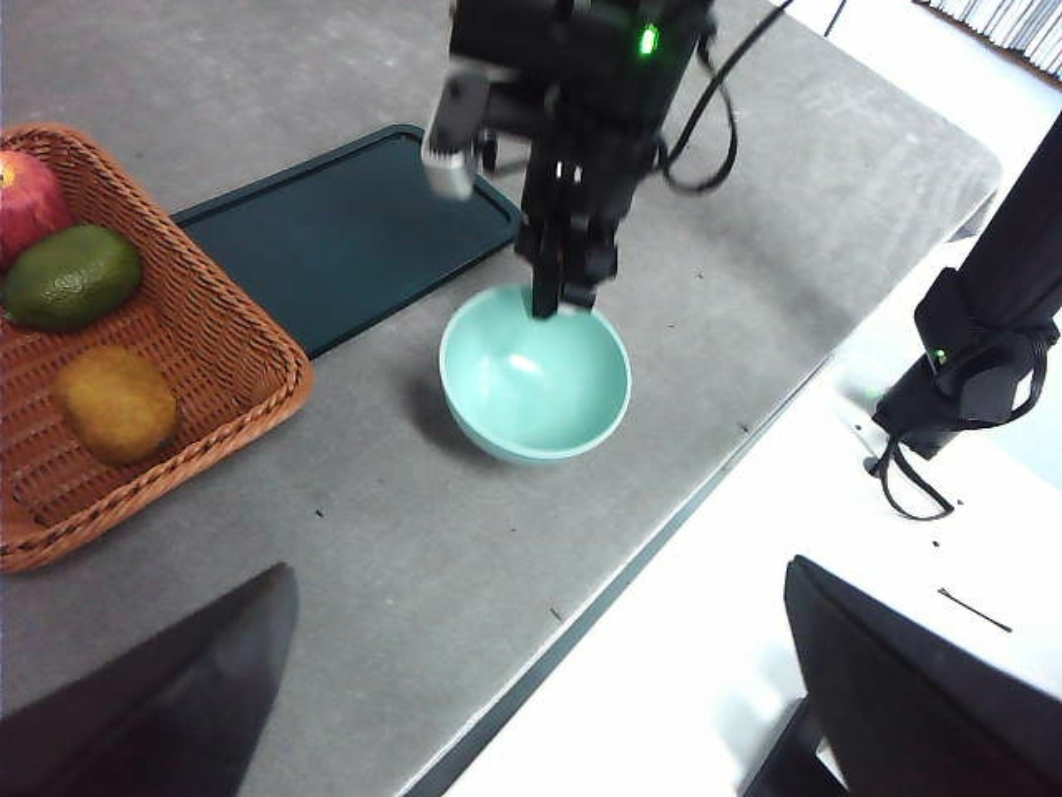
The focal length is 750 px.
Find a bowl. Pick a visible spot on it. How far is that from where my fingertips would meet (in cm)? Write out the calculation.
Where the fingertips would meet: at (549, 581), depth ≈ 12.3 cm
Bowl: at (535, 376), depth ≈ 53.0 cm
Ahead = object depth − fingertip depth = 53.0 − 12.3 = 40.7 cm
Right of the fingertips ≈ -0.7 cm
Down from the fingertips ≈ -4.6 cm
Straight-line distance = √(ahead² + right² + down²) = √(40.7² + (-0.7)² + (-4.6)²) = 41.0 cm
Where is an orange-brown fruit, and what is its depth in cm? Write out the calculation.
Location: (115, 404)
Edges: (84, 352), (152, 453)
Size in pixels = √((152 − 84)² + (453 − 352)²) = 122 px
Physical size ≈ 6.8 cm
Depth = focal length × physical size ÷ size in pixels = 750 × 6.8 ÷ 122 = 41.8 cm
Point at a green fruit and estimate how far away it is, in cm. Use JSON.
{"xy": [68, 276], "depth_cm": 45.8}
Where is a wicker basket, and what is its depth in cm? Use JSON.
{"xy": [249, 357], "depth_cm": 46.9}
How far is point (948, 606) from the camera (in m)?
0.527
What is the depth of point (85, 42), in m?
0.671
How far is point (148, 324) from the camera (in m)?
0.504
